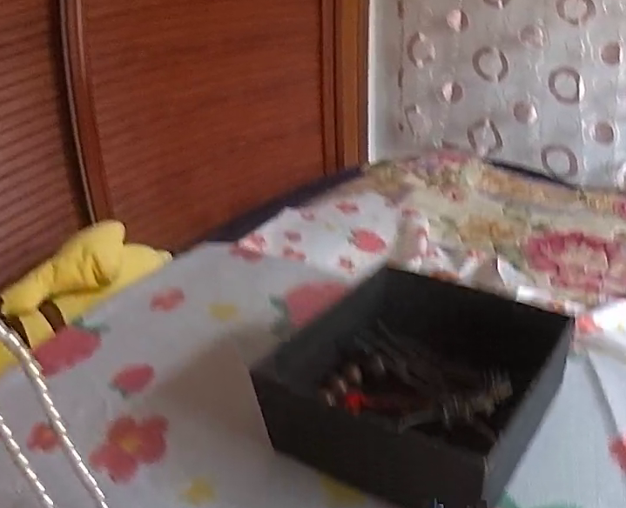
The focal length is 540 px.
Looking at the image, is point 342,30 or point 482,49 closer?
point 342,30

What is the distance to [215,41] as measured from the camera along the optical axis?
1088 millimetres

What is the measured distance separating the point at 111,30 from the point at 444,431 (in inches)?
36.59

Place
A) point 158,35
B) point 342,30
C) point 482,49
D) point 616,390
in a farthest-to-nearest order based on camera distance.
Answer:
point 482,49, point 342,30, point 158,35, point 616,390

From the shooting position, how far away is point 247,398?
0.327 meters

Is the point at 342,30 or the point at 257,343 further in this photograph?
the point at 342,30

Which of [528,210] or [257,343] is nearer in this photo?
[257,343]

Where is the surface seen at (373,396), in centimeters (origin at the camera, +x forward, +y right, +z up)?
(30.4, 3.4, -8.3)

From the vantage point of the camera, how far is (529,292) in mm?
888

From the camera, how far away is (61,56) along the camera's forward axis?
0.852 m

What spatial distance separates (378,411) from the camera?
0.963 feet

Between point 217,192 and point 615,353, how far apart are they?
877mm

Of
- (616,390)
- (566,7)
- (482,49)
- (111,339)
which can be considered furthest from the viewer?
(482,49)

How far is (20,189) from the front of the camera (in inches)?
33.66

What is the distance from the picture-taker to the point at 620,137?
5.846ft

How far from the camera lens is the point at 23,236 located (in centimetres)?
87.9

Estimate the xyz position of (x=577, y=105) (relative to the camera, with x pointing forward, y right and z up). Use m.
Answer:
(1.847, 0.963, 0.622)

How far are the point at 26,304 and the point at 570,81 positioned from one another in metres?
1.920

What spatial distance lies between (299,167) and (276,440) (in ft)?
3.823

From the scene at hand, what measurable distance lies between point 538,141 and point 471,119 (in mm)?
300

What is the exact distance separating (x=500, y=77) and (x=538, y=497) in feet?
6.787

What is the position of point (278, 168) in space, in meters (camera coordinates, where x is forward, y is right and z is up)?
(1.335, -0.092, 0.215)

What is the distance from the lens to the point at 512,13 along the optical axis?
73.88 inches
